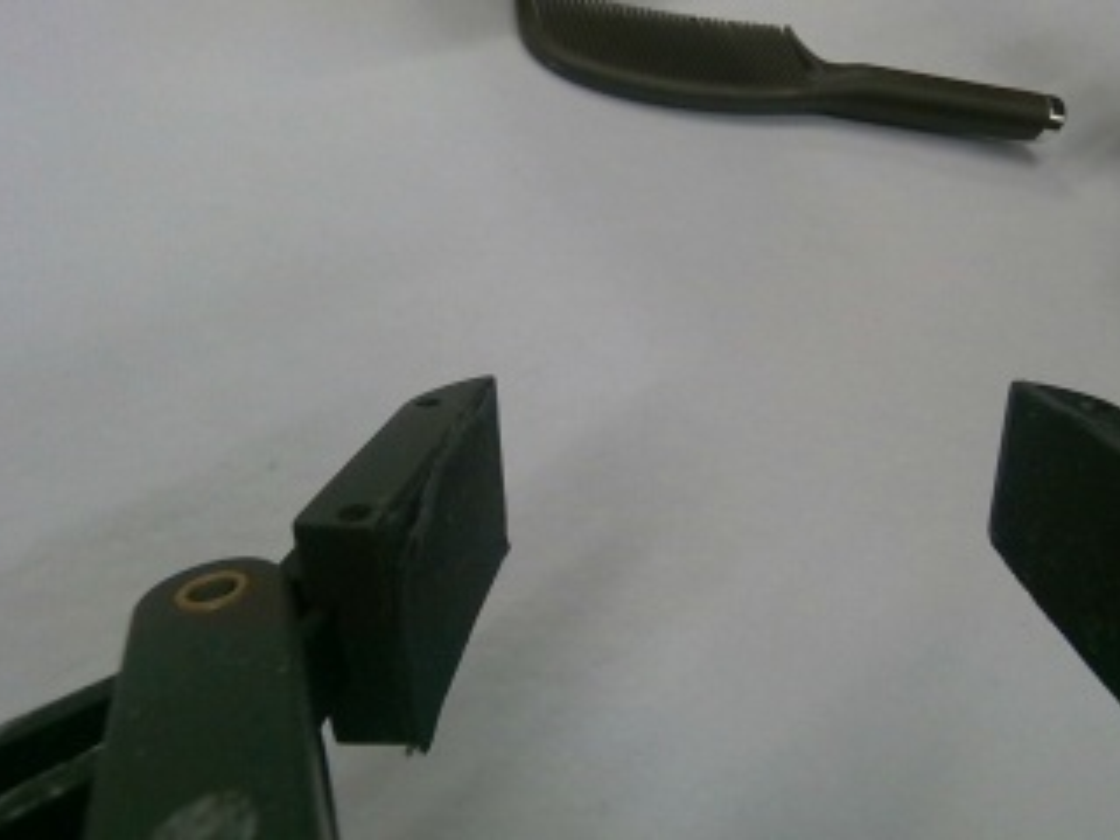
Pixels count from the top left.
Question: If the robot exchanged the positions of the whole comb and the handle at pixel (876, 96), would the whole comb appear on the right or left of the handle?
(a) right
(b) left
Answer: a

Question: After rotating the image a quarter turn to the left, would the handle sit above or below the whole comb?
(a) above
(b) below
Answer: a

